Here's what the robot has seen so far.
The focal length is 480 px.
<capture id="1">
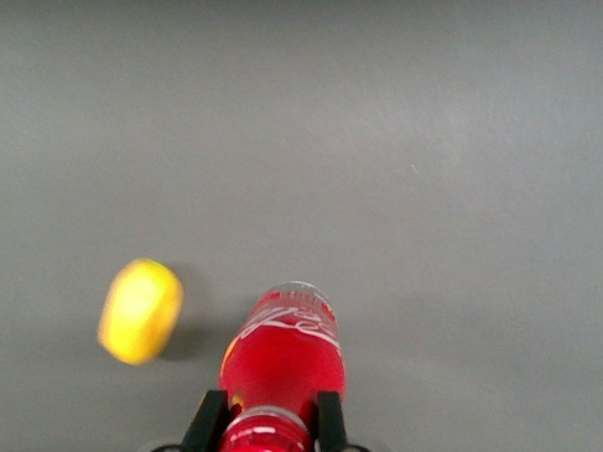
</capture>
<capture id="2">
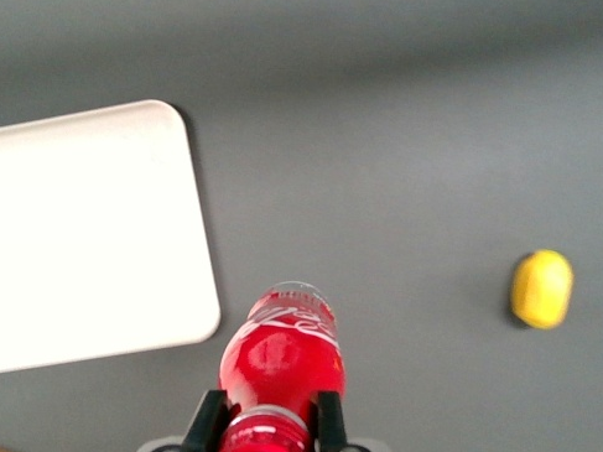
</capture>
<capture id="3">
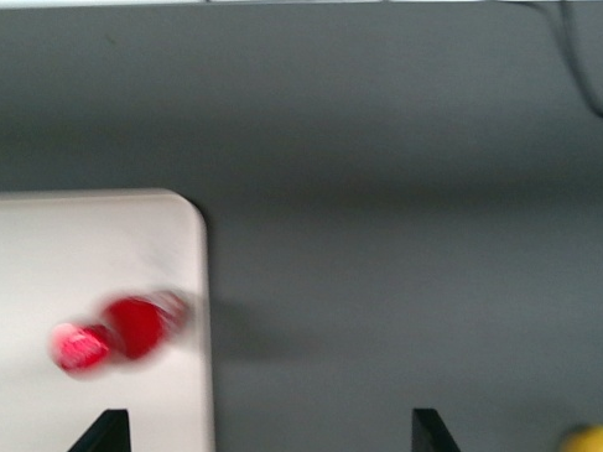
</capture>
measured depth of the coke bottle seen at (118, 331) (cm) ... 29.1
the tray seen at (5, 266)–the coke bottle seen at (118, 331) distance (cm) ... 19.5
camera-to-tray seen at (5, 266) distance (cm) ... 41.4
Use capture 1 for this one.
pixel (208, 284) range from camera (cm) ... 39.2
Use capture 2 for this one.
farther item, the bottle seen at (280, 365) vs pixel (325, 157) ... pixel (325, 157)
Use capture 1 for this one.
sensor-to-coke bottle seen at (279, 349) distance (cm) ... 15.8
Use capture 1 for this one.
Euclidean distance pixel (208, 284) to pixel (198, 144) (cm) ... 11.4
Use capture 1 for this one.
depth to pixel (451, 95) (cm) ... 38.3
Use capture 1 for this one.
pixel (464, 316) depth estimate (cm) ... 39.0
